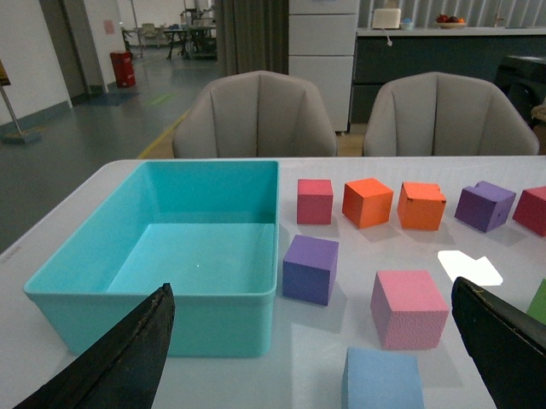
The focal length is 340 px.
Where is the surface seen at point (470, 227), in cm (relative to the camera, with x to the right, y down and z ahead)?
(33.5, 3.1, 57.2)

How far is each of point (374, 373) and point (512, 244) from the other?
39.4 centimetres

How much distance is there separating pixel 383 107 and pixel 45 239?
0.888m

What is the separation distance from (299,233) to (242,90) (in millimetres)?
626

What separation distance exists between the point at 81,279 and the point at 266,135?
75.7cm

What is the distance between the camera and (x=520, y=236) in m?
0.548

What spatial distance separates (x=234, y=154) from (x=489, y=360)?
3.361ft

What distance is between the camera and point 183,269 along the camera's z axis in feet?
1.594

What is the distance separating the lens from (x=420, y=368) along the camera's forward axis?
346mm

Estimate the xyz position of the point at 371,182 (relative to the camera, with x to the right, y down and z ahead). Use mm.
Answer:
(169, -46, 581)

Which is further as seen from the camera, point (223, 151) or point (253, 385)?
point (223, 151)

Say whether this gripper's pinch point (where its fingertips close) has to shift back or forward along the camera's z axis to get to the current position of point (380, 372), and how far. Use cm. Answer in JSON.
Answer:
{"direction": "forward", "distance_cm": 17.5}

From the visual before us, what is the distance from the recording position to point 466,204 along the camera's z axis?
22.31 inches

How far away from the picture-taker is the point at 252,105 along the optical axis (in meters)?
1.041

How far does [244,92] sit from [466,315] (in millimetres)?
1023

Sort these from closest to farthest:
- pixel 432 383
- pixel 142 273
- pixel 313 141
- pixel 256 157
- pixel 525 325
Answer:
pixel 525 325, pixel 432 383, pixel 142 273, pixel 313 141, pixel 256 157

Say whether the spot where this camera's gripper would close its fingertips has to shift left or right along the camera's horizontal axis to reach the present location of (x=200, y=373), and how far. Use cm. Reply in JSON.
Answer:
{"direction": "left", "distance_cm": 8.3}

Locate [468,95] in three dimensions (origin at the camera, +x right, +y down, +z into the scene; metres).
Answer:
(0.574, -0.333, 0.988)

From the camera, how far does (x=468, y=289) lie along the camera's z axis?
0.093 metres

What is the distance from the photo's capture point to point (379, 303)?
377 mm

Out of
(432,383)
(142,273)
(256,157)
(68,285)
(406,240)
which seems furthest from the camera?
(256,157)

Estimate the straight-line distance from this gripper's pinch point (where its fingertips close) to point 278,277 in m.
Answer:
0.372

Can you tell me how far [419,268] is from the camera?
19.01 inches

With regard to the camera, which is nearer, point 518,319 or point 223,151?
point 518,319

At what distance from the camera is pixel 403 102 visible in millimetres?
997

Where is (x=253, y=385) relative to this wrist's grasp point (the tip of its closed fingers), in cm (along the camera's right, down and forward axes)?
(-2.7, 15.2, 23.1)
